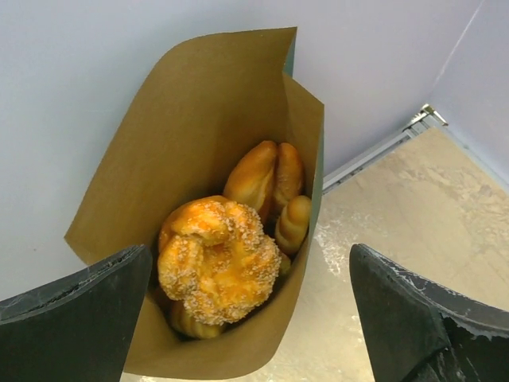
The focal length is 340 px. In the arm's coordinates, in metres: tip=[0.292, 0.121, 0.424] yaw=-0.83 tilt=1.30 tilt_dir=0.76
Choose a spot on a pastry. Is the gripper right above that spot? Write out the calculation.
Pastry: pixel (219, 259)
Where the gripper would land: (266, 311)
Offset right in the image ≈ -0.047 m
Offset up in the image ≈ 0.051 m
Image right, in the arm's axes = (cos(yaw), sin(yaw)) = (cos(-0.83), sin(-0.83)) = (0.675, -0.738)
Image up, in the arm's axes = (-sin(yaw), cos(yaw)) = (0.738, 0.675)
Move = offset right · image right + offset up · image up = -0.047 · (0.675, -0.738) + 0.051 · (0.738, 0.675) = (0.006, 0.069) m
Goal = tip + move = (0.292, 0.121) + (0.006, 0.069) = (0.298, 0.190) m
Distance to move = √(0.006² + 0.069²) = 0.069 m
Lined up (within 0.02 m)? 0.069 ≥ 0.02, so no
